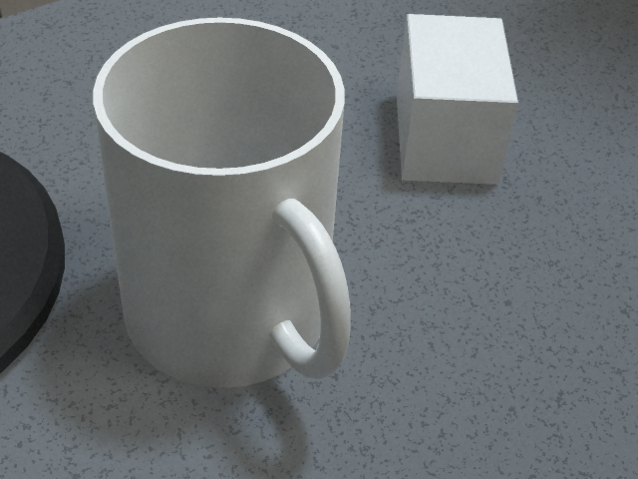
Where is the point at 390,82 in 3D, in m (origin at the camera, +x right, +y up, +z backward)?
(0.037, 0.081, -0.528)

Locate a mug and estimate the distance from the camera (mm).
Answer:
(228,226), 328 mm

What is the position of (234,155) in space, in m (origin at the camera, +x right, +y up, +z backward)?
(-0.034, 0.034, -0.413)

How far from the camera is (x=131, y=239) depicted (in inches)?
13.78

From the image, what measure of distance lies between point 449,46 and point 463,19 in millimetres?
24

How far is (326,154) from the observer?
1.092 ft

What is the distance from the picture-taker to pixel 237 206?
0.322m

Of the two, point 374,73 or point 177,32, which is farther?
point 374,73

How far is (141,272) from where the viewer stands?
359mm

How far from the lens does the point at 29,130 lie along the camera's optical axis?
0.489 m

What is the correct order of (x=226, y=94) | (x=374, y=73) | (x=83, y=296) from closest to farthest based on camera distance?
(x=226, y=94)
(x=83, y=296)
(x=374, y=73)

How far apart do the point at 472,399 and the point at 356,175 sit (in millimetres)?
132

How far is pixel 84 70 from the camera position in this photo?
52.3 cm

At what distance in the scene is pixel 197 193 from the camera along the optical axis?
31.7 centimetres

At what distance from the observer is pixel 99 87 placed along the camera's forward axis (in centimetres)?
33.8

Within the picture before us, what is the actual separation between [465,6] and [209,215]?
30.8 cm

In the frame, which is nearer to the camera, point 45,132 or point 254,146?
point 254,146
